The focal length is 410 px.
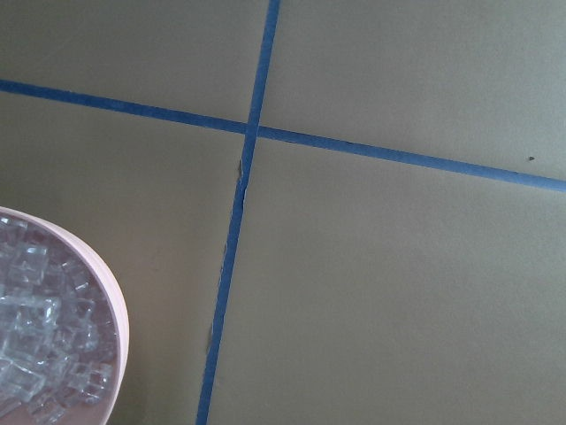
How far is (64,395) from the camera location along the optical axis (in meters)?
0.312

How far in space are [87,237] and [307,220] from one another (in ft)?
0.652

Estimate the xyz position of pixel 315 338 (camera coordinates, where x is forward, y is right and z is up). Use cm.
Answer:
(37.8, 2.9, -11.8)

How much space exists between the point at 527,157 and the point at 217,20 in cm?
31.2

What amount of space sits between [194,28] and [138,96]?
0.079m

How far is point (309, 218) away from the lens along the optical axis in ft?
1.230

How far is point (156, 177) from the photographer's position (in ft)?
1.206

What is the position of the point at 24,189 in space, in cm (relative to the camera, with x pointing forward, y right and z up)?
(36.4, -23.2, 1.9)

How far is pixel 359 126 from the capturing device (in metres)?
0.375

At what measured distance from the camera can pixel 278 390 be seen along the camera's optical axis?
377mm

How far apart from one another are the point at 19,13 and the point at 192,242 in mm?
253

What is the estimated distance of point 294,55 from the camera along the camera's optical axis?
37.0cm

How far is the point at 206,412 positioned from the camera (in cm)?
37.4

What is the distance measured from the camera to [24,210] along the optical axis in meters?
0.364

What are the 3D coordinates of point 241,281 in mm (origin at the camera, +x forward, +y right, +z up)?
(373, -39, -64)

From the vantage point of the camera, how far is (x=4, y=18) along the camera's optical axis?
359mm

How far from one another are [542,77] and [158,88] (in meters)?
0.354

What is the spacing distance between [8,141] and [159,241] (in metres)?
0.160
